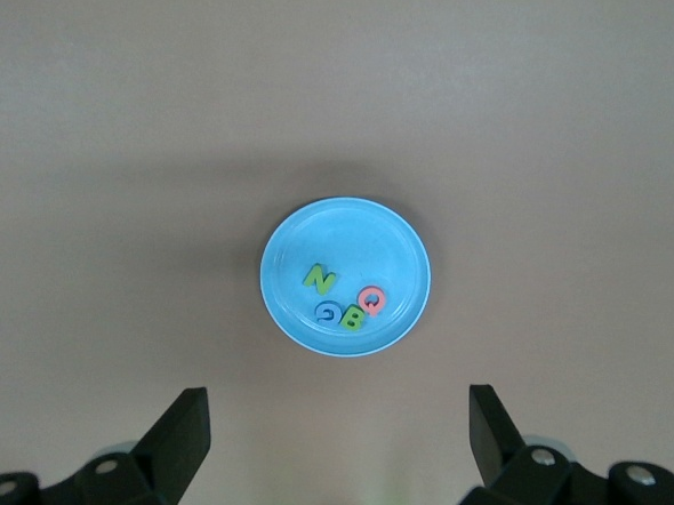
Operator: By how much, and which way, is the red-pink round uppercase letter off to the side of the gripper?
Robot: 1.9 cm to the right.
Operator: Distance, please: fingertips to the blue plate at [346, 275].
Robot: 37.2 cm.
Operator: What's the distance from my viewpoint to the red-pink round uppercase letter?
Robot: 54.0 cm.
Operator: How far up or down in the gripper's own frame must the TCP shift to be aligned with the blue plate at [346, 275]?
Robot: 3.5 cm down.
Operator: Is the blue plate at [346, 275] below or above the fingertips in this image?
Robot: Above.
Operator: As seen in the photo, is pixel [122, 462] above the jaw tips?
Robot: No.
